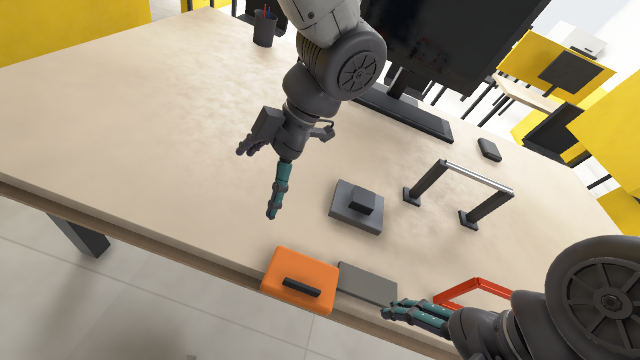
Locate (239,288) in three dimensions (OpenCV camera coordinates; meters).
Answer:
(-0.372, 0.501, 1.125)

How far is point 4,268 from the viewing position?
0.918m

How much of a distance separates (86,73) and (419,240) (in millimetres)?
1025

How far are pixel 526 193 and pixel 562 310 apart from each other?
117.3cm

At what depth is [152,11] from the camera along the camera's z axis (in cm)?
255.7

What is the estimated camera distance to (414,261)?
612 millimetres

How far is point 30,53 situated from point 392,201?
5.448 ft

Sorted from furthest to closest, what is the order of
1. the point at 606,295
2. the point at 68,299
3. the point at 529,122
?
the point at 529,122, the point at 68,299, the point at 606,295

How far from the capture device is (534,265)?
2.444 feet

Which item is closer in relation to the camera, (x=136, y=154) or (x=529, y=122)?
(x=136, y=154)

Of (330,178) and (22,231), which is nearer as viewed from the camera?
(330,178)

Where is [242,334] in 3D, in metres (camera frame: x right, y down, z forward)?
(-0.323, 0.645, 1.017)

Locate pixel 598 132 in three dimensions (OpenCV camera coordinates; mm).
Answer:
(1912, -326, 1673)

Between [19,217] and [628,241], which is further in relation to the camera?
[19,217]

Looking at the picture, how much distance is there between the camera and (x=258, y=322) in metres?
1.063

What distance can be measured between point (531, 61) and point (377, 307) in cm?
311.8

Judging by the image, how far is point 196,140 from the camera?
643 mm

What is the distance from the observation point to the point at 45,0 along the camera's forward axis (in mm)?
1056

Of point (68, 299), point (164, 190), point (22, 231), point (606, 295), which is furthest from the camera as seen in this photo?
point (22, 231)

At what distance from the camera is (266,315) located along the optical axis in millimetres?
1089

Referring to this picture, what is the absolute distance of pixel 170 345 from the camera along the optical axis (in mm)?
925

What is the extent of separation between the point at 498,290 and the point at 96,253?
54.29 inches

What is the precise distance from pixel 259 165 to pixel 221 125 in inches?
7.09
